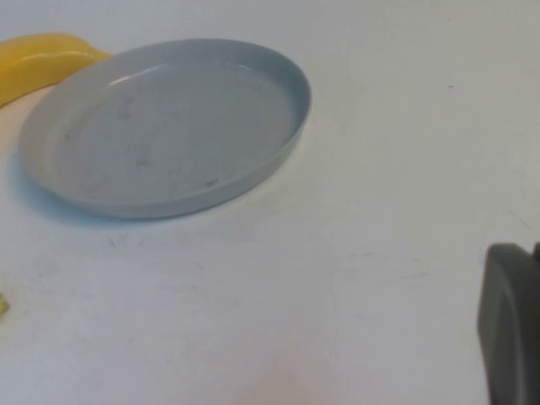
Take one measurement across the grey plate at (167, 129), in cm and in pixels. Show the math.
Physical size ≈ 19.0 cm
Edge pixels: (20, 156), (309, 103)
Apparent size = sqrt((309 - 20)^2 + (156 - 103)^2) = 294 px
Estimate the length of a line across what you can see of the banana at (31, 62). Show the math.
Physical size ≈ 4.2 cm
Edge pixels: (18, 37), (44, 86)
Apparent size = sqrt((44 - 18)^2 + (86 - 37)^2) = 55 px
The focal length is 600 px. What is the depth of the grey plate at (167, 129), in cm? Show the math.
Distance = focal length * physical size / apparent size = 600 * 19.0 / 294 = 38.8 cm
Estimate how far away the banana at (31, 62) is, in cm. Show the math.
Distance = focal length * physical size / apparent size = 600 * 4.2 / 55 = 45.8 cm
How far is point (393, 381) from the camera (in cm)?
26.2
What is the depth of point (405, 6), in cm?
55.7
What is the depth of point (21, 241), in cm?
34.7
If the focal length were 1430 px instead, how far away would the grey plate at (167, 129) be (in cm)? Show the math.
Distance = focal length * physical size / apparent size = 1430 * 19.0 / 294 = 92.4 cm
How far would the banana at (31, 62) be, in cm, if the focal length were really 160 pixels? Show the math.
Distance = focal length * physical size / apparent size = 160 * 4.2 / 55 = 12.2 cm
